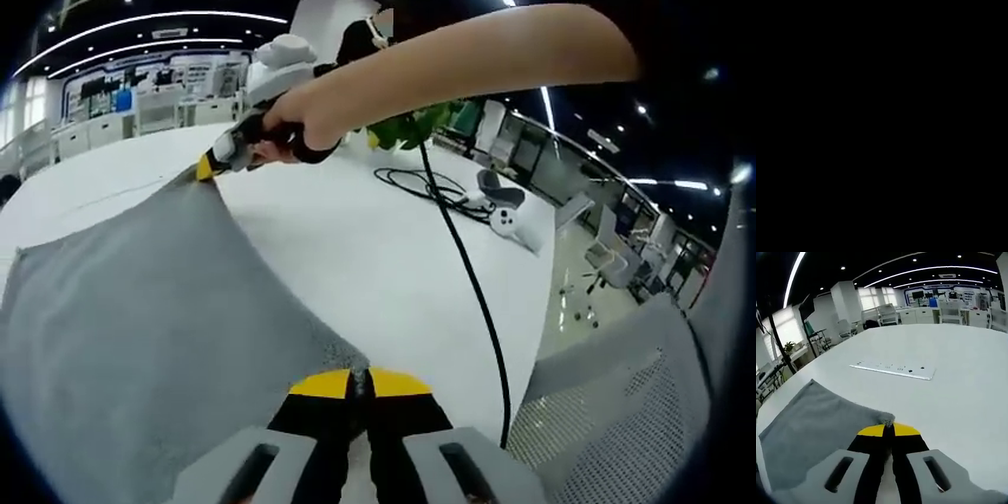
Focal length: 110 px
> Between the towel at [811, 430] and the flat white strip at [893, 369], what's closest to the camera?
The towel
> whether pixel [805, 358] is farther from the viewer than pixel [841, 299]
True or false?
False
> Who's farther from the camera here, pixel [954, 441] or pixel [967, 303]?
Pixel [967, 303]
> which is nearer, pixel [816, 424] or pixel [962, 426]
Pixel [962, 426]
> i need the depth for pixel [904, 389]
Around 9.2 in
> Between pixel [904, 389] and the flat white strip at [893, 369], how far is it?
Around 3.5 in
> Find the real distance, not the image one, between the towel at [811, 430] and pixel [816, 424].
Around 0.7 in
